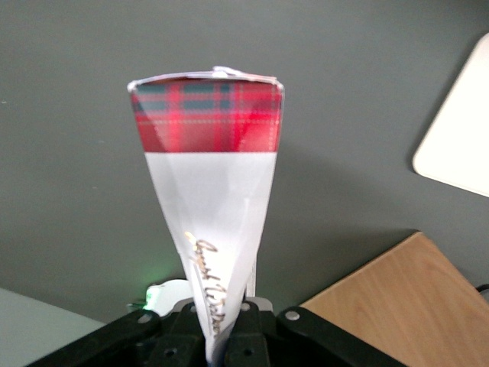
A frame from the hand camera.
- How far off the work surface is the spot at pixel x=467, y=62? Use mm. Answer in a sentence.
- It's 0 millimetres up.
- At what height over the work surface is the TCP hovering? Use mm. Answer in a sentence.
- I'd estimate 447 millimetres.
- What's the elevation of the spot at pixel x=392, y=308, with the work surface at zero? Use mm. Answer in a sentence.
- Its height is 157 millimetres.
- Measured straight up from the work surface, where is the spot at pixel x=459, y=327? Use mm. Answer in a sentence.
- Its height is 232 millimetres.
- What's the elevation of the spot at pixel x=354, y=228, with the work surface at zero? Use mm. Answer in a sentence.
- It's 0 millimetres up.
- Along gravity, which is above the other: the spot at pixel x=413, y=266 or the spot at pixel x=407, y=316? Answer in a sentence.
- It's the spot at pixel x=407, y=316.
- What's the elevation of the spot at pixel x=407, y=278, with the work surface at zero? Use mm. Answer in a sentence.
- It's 108 millimetres up.
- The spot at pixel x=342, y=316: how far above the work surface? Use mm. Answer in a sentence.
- It's 125 millimetres up.
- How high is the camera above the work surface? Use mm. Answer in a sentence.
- It's 575 millimetres up.
